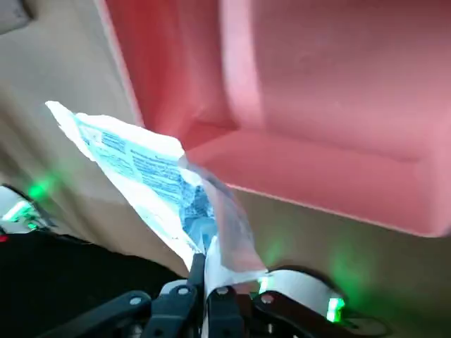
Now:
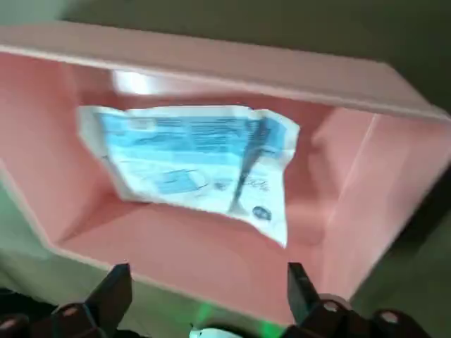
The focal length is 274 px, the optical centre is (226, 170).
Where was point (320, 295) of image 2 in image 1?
on the gripper
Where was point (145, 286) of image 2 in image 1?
hidden
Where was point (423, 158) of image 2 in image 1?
out of view
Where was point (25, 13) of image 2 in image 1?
out of view
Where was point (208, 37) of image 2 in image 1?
out of view
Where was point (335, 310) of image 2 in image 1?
on the gripper
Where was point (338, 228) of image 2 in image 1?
out of view
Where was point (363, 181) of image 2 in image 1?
out of view
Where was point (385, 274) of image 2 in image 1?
out of view
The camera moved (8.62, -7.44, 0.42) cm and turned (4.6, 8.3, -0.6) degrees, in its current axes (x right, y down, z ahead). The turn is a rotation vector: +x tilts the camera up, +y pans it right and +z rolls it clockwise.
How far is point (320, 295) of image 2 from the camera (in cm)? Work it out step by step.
Match in image 1: it moves with the camera, so can't triangulate
Depth ≈ 10.7 cm
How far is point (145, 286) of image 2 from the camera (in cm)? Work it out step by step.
Match in image 1: hidden, so can't triangulate
Depth ≈ 56.7 cm
